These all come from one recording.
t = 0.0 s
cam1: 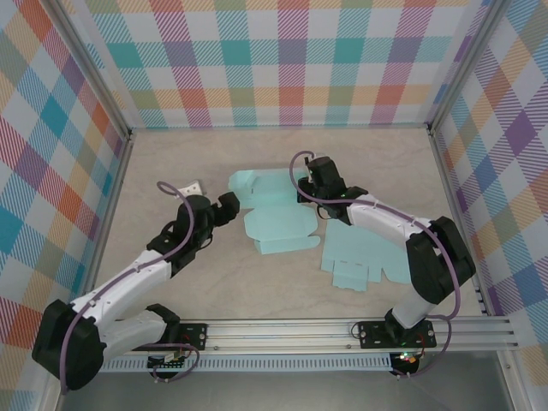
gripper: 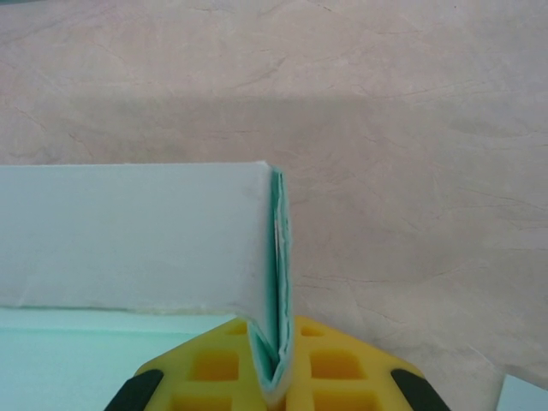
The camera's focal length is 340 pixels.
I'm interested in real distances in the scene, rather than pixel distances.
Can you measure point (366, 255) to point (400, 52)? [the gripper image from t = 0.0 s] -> Roughly 174 millimeters.
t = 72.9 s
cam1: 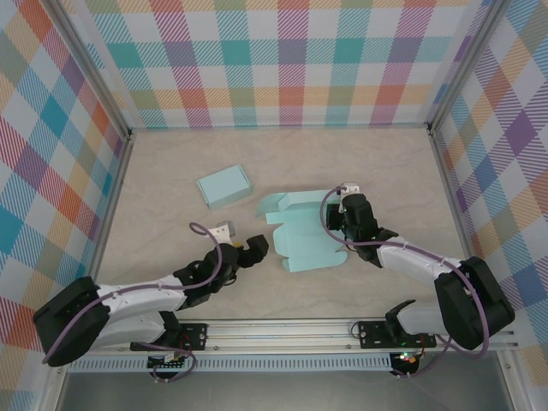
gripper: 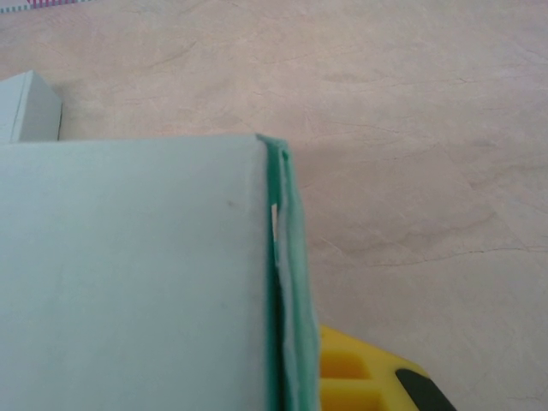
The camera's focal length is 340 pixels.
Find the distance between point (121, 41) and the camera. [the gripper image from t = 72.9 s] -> Roughly 388 millimeters.
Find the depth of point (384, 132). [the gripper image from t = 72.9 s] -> Roughly 242 millimeters.
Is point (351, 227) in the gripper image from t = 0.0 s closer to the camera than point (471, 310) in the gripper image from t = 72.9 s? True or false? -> False.
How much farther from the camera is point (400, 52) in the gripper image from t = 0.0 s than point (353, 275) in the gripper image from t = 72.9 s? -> 80 millimeters.
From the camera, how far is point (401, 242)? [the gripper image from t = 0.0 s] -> Roughly 220 millimeters.
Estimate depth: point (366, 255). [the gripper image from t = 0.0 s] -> Roughly 223 millimeters.
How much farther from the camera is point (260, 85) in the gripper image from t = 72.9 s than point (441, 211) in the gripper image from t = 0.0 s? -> 76 millimeters.
